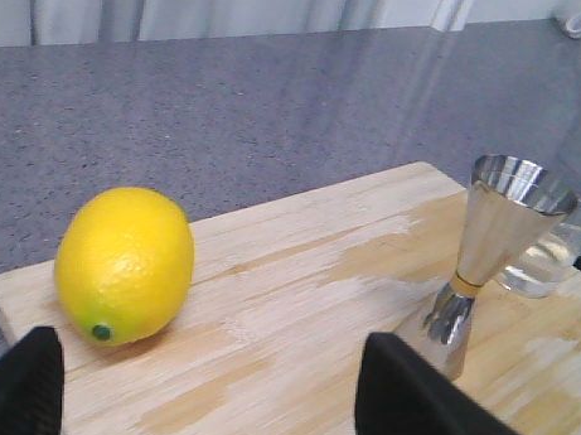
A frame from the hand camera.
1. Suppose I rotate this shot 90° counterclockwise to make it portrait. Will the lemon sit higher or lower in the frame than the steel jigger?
lower
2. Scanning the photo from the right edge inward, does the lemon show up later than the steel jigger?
yes
